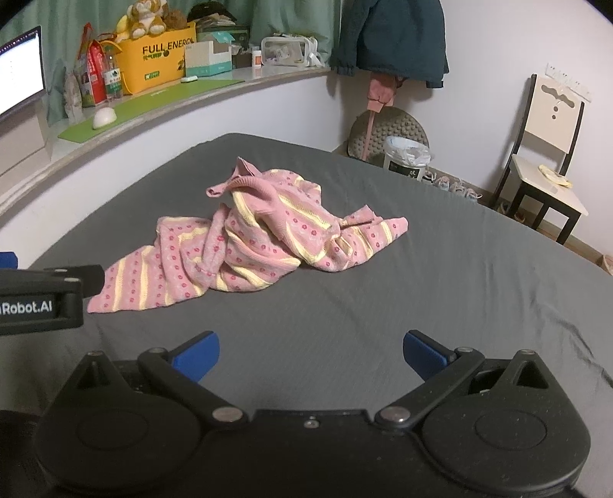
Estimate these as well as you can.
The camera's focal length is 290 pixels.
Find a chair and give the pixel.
(x=527, y=170)
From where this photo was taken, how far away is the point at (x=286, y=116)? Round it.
42 inches.
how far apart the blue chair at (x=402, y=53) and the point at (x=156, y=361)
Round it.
Blue chair not visible.
